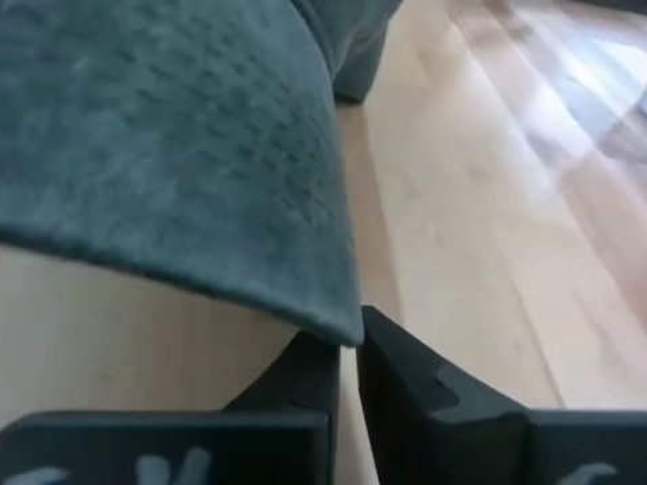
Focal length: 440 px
> Point column 123, row 50 or point column 198, row 365: which one is nearer the camera?
point column 123, row 50
> What depth would a depth sensor at the camera report for point column 267, row 217 (centimetres)? Roughly is fine. Leave out the unit.
7
> What is the distance between the camera and point column 391, row 271 (centimetres)? Roughly is fine. Leave out the unit.
15
